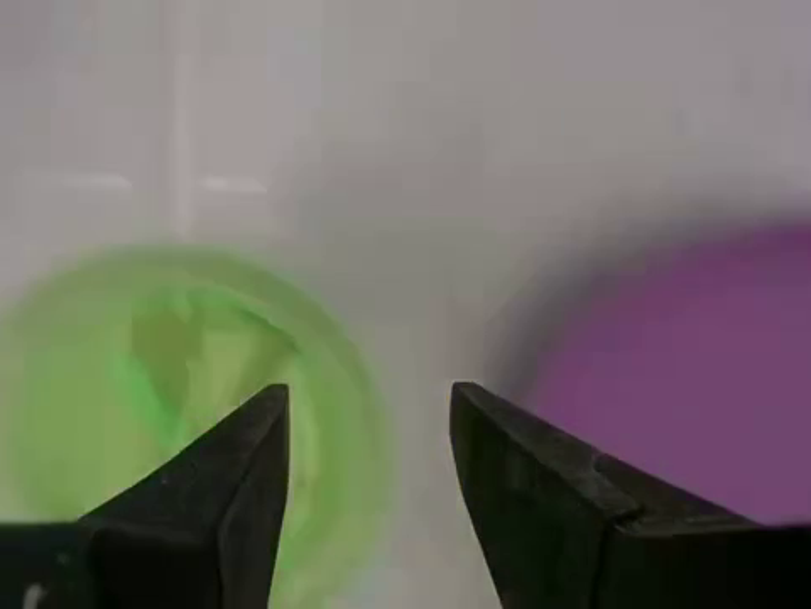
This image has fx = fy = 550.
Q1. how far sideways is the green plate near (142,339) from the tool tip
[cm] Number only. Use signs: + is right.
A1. -7.1

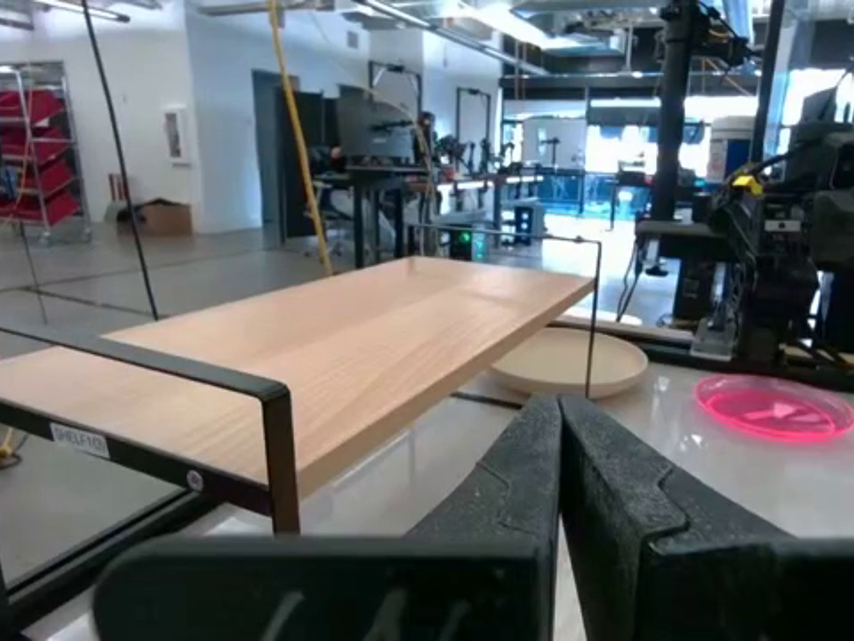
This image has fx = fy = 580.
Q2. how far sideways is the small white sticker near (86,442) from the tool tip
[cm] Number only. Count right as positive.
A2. -16.9

